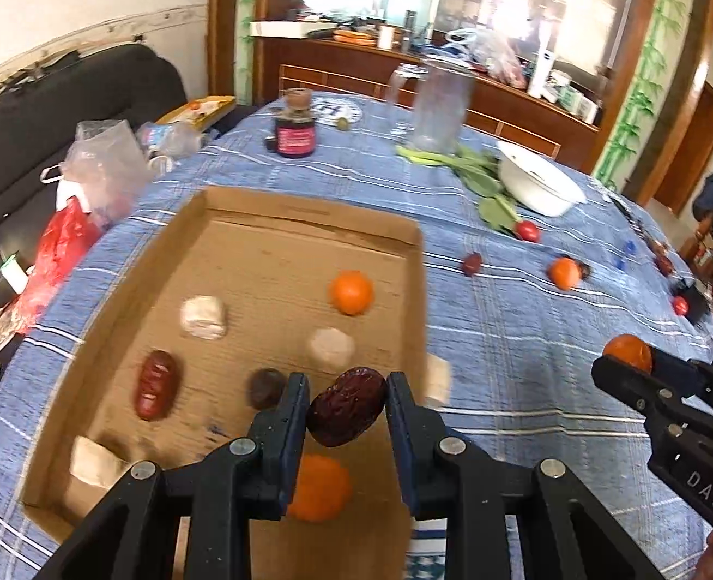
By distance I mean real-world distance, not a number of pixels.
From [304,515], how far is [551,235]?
0.423m

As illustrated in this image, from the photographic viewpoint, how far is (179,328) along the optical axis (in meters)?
0.219

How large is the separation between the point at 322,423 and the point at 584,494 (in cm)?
8.3

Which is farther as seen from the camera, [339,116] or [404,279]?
[339,116]

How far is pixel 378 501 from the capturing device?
0.164 m

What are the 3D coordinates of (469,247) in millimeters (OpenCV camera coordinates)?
(118, -44, 336)

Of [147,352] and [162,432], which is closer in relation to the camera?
[162,432]

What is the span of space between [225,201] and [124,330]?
0.151 m

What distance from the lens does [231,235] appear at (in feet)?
0.960

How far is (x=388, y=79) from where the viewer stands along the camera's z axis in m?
0.886

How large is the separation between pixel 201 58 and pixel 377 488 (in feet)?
5.563

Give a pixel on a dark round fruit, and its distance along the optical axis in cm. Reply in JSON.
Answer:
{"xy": [266, 387], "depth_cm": 18.2}

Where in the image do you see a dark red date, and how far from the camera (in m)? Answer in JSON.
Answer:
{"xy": [346, 406], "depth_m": 0.106}

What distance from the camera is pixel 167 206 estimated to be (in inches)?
11.64

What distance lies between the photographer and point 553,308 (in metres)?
0.295

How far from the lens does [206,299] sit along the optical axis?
207 millimetres

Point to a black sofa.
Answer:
[22,117]

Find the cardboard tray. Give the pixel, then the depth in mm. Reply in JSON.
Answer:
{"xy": [261, 231], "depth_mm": 301}

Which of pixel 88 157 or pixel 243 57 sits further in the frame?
pixel 243 57

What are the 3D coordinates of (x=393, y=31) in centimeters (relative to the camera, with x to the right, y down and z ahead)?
(12.4, -81.3, 82.0)

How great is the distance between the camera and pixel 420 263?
25.6 centimetres
